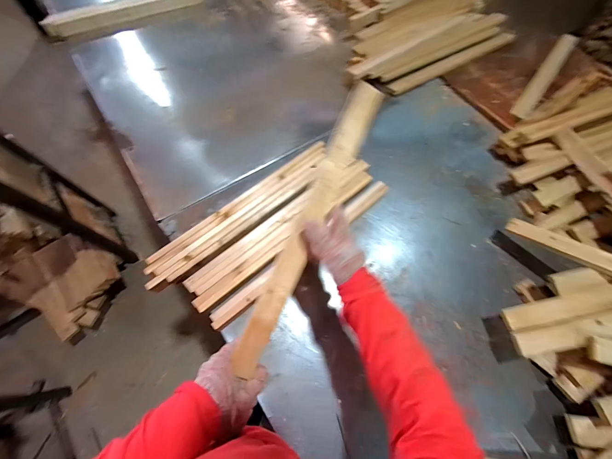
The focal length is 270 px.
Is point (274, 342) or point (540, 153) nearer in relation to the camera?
point (274, 342)

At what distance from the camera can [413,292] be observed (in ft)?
1.926

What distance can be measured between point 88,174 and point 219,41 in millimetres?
1173

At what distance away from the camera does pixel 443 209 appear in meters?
0.677

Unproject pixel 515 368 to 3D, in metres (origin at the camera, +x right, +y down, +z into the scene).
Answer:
(0.412, 0.274, 0.521)

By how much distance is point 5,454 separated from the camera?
3.343 ft

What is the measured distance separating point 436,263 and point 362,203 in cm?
22.2

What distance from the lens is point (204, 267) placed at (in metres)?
0.560

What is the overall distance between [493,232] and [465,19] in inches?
28.17

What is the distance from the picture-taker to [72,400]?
1.099 metres

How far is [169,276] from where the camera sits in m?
0.547

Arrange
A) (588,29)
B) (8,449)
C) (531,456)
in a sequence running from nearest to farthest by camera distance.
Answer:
(531,456), (8,449), (588,29)

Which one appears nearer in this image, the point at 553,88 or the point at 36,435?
the point at 553,88

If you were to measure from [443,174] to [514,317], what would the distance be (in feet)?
1.255

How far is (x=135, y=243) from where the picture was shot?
1.385 meters

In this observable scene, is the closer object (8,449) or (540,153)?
(540,153)

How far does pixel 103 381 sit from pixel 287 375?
3.622 feet

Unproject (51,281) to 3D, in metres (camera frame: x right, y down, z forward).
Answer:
(-1.117, 0.229, 1.163)

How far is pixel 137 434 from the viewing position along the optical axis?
30.1cm

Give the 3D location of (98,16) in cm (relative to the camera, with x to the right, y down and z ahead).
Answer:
(-68.5, -70.2, 87.5)

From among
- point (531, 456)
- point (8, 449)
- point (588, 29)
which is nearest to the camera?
point (531, 456)

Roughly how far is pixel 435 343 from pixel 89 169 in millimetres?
1915

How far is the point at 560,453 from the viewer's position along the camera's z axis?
472mm
